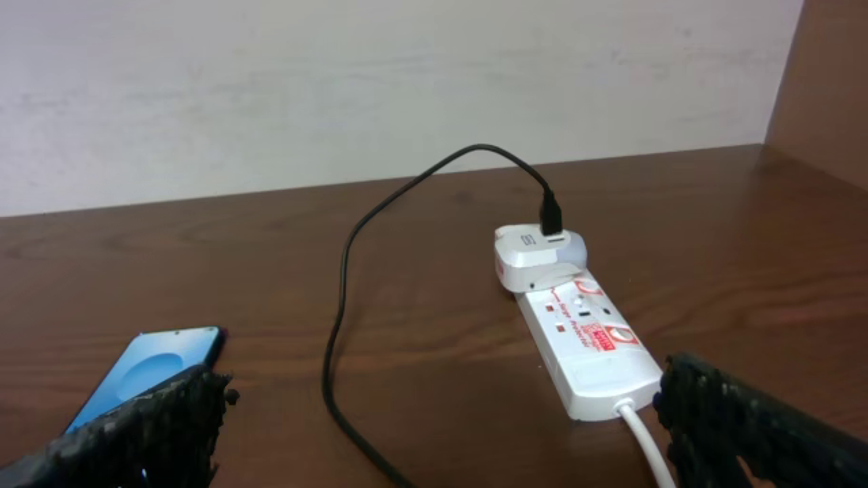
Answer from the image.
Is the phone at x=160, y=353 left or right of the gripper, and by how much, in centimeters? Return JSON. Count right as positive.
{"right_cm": -21.0}
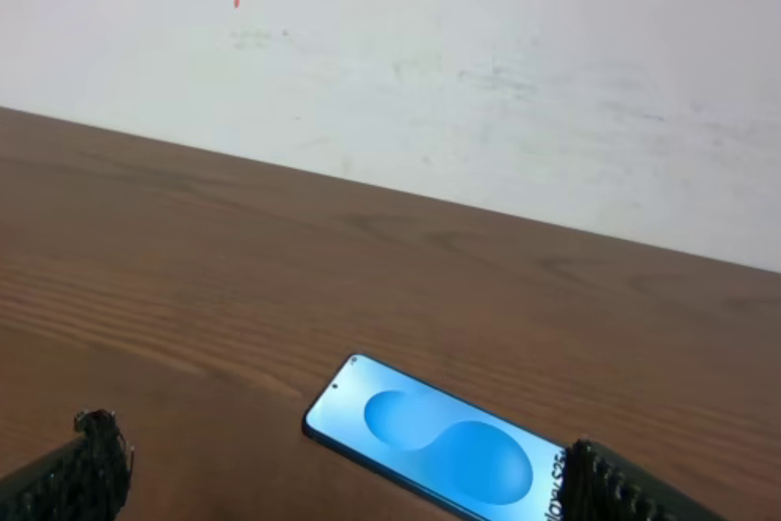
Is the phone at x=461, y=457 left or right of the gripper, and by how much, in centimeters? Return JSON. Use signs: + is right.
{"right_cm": 6.8}
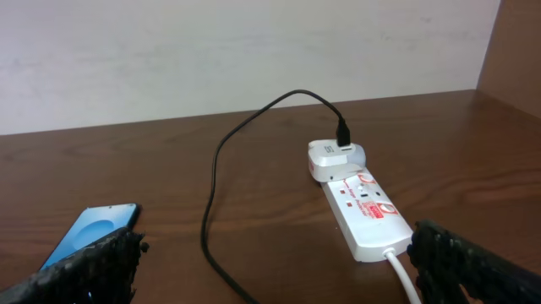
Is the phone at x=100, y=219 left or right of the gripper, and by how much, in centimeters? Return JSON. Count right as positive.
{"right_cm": -21.0}
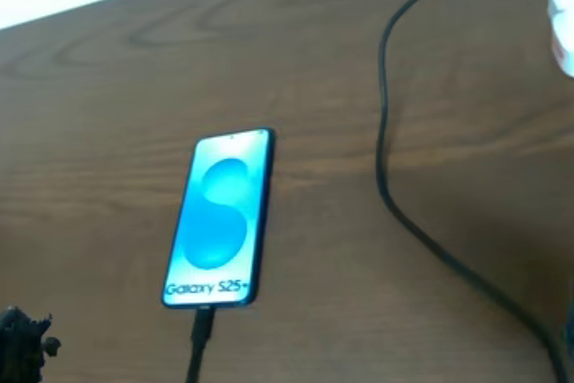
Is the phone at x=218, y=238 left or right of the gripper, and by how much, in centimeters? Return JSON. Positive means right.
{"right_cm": -5.1}
